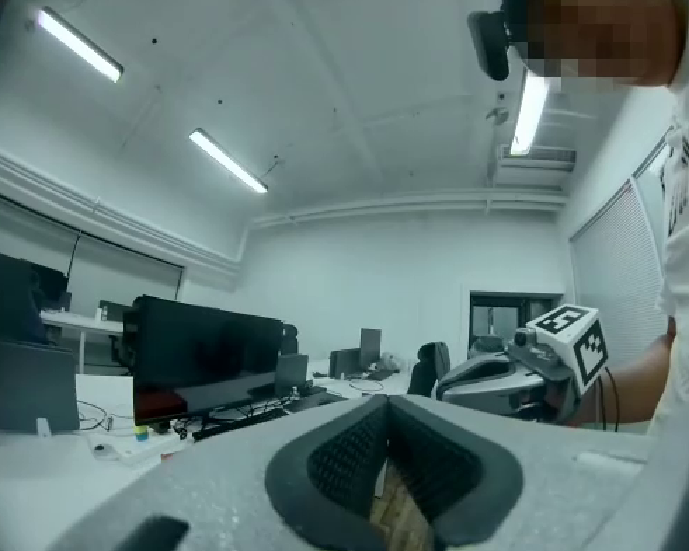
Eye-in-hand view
[request] which one is more distant point (369, 115) or point (300, 154)
Format: JSON
[reply] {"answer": "point (300, 154)"}
[request] Roughly how far is point (493, 323) from point (300, 154) in the actual scene in feet? Format: JSON
[reply] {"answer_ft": 11.5}
[request] Give me the difference in range between point (372, 160) and point (493, 323), the first being farther. Use feet. Format: JSON
[reply] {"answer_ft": 1.4}
[request] I need to know if point (319, 337) is closer than 24 feet to the camera. Format: JSON
[reply] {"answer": true}
[request] For this image, determine the depth of point (445, 218). Use feet. Format: JSON
[reply] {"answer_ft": 8.8}
